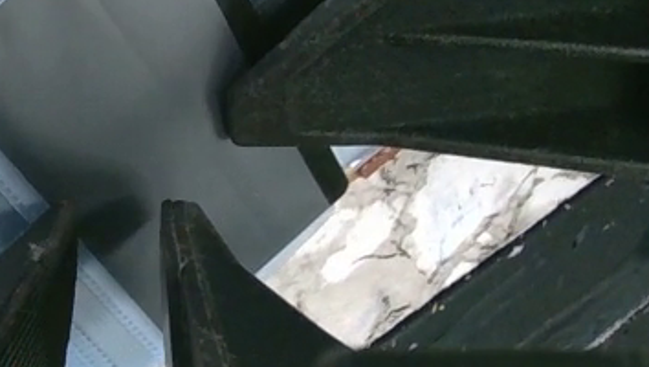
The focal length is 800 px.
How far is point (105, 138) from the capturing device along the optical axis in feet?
0.48

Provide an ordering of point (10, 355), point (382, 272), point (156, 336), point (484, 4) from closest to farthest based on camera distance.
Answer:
1. point (10, 355)
2. point (484, 4)
3. point (156, 336)
4. point (382, 272)

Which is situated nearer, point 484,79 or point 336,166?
point 484,79

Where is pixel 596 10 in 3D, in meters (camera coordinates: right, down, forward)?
(0.044, -0.029, 0.142)

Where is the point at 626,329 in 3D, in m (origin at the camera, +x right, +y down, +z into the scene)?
(0.109, 0.053, 0.331)

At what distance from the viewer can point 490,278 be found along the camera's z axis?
26.8 cm

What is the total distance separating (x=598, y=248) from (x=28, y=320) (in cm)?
25.1

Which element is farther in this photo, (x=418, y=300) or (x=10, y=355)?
(x=418, y=300)

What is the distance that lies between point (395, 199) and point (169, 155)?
0.283ft

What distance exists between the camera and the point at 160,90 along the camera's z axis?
149 millimetres

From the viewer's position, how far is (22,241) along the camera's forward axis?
11.3cm

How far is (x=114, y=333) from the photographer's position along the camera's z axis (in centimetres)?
16.2

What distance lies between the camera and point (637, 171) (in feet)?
0.50

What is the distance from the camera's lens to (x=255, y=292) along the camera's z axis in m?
0.10

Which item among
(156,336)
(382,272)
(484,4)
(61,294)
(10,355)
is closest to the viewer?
(10,355)

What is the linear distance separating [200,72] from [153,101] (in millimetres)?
11

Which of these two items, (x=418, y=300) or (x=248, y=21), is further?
(x=418, y=300)

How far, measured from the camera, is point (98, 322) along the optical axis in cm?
15.8

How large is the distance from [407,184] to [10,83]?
0.12 m

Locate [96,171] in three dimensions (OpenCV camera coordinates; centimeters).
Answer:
(-4.3, -0.2, 14.7)

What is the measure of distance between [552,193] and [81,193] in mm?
172

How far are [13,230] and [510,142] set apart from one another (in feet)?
0.30

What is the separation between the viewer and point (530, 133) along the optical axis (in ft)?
0.50
